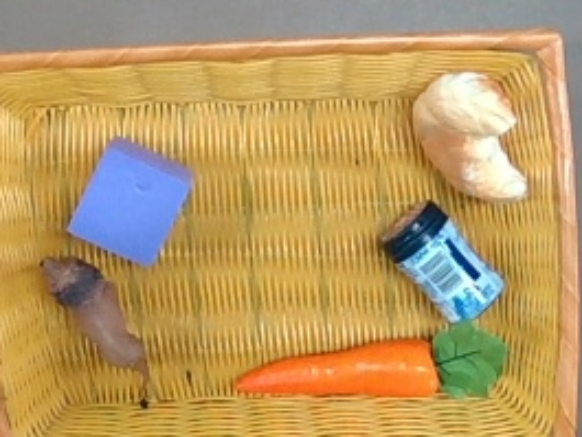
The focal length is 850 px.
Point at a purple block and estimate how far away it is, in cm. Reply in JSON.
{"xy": [135, 194], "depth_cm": 54.1}
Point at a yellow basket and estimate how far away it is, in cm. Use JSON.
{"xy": [291, 128], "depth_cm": 59.4}
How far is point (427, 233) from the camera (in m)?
0.56
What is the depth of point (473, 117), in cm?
51.6
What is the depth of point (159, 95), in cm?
57.2
